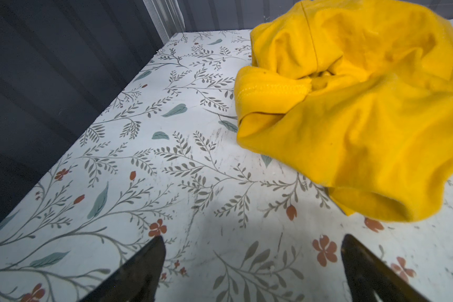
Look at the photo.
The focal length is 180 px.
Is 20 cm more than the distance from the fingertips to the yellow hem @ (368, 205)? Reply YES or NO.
YES
